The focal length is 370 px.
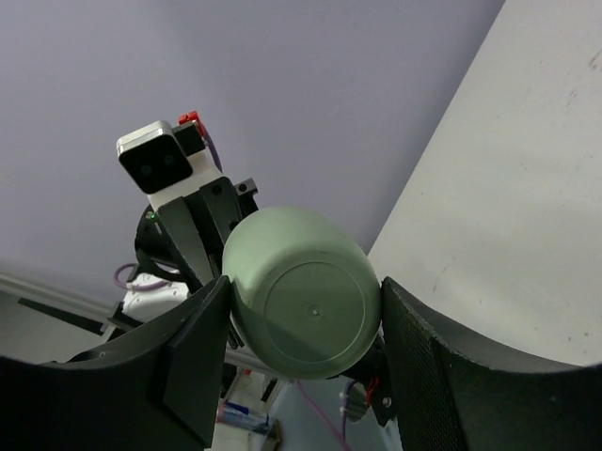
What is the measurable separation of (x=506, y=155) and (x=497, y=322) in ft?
0.791

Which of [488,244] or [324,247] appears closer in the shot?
[324,247]

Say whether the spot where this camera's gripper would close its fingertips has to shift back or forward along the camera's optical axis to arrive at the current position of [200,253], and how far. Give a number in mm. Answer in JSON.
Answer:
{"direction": "forward", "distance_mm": 96}

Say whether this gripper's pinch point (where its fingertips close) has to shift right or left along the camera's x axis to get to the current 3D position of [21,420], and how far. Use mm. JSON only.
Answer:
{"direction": "left", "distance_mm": 31}

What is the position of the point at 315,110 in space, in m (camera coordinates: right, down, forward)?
(0.014, -0.244, 0.746)

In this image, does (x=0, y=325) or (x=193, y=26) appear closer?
(x=193, y=26)

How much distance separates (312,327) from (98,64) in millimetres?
742

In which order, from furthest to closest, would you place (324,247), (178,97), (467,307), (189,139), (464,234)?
(178,97) > (464,234) > (467,307) > (189,139) > (324,247)

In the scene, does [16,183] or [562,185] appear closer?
[562,185]

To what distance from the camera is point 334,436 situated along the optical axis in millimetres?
644

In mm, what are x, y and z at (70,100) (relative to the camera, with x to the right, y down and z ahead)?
(-442, -244, 677)

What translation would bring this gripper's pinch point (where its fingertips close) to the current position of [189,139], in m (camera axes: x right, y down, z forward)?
(-0.084, -0.084, 0.115)

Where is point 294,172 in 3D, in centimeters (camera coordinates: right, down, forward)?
(-2.9, -12.4, 78.0)

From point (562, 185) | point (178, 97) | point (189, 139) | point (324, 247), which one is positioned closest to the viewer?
point (324, 247)

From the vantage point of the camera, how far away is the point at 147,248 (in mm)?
314

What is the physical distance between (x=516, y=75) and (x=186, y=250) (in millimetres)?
577

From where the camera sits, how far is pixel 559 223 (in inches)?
15.67

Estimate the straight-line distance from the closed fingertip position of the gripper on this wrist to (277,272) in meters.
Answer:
0.028

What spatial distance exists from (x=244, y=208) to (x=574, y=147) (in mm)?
391

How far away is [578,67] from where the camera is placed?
461mm

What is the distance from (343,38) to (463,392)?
30.10 inches

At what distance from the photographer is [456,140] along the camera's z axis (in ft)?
2.163

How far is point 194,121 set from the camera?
0.883 feet

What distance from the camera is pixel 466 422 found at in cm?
6.3

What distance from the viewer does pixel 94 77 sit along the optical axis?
0.672 meters

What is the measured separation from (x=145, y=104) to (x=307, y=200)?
36.9cm

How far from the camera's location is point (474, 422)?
61mm
